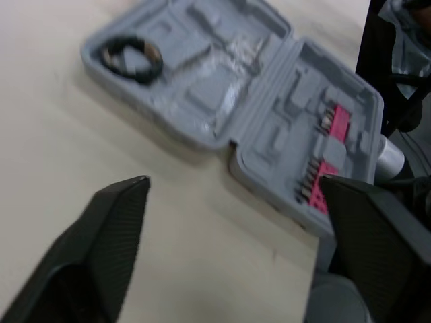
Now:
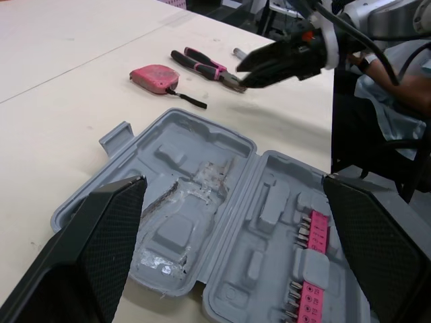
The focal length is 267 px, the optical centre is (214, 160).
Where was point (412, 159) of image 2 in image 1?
[408, 97]
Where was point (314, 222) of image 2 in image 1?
[338, 115]
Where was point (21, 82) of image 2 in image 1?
out of view
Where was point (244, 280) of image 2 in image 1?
[269, 151]
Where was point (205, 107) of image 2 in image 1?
out of view
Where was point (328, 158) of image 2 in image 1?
[355, 64]
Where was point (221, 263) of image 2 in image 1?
[252, 130]
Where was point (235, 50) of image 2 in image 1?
out of view
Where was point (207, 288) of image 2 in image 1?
[240, 147]
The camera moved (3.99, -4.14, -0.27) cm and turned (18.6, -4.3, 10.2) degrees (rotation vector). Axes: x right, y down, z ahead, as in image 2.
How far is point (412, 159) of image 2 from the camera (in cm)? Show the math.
In image 1: (408, 97)
Lens distortion: small
Corrected for the turn = (408, 97) rotated by (-18.6, 4.3, -10.2) degrees = (424, 148)
Disparity in x = 424 - 412 = 12 px
Pixels from centre = 424 - 214 = 210 px
Depth = (focal length × move right - pixels from centre × move ahead) / disparity = (267 × 3.99 - 210 × (-0.27)) / 12 = (1065.33 - (-56.7)) / 12 = 1122.03 / 12 = 93.5 cm
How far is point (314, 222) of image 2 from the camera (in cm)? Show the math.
In image 1: (338, 115)
Lens distortion: small
Corrected for the turn = (338, 115) rotated by (-18.6, 4.3, -10.2) degrees = (359, 178)
Disparity in x = 359 - 314 = 45 px
Pixels from centre = 359 - 214 = 145 px
Depth = (focal length × move right - pixels from centre × move ahead) / disparity = (267 × 3.99 - 145 × (-0.27)) / 45 = (1065.33 - (-39.15)) / 45 = 1104.48 / 45 = 24.5 cm
